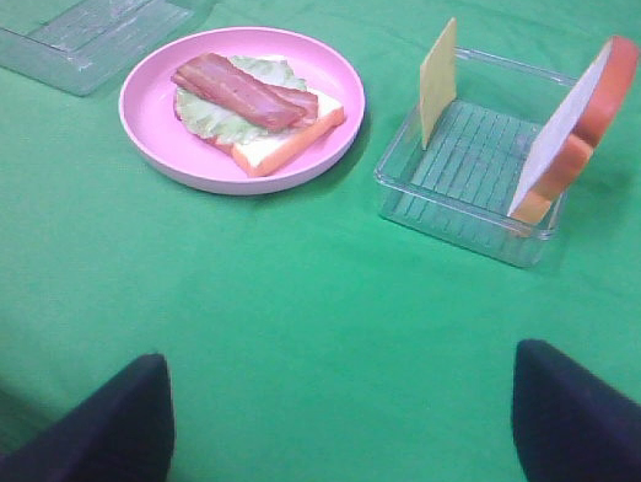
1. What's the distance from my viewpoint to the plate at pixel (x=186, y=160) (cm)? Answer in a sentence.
The estimated depth of the plate at pixel (x=186, y=160) from the camera is 50.1 centimeters.
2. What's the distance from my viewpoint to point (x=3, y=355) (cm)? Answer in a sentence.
The estimated depth of point (x=3, y=355) from the camera is 39.7 centimeters.
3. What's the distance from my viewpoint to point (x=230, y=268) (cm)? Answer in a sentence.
The estimated depth of point (x=230, y=268) from the camera is 44.0 centimeters.
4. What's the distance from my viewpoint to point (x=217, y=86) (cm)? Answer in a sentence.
The estimated depth of point (x=217, y=86) from the camera is 52.2 centimeters.
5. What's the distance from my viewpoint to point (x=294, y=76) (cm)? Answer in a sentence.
The estimated depth of point (x=294, y=76) from the camera is 54.6 centimeters.
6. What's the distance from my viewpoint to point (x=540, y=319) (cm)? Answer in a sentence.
The estimated depth of point (x=540, y=319) from the camera is 42.0 centimeters.
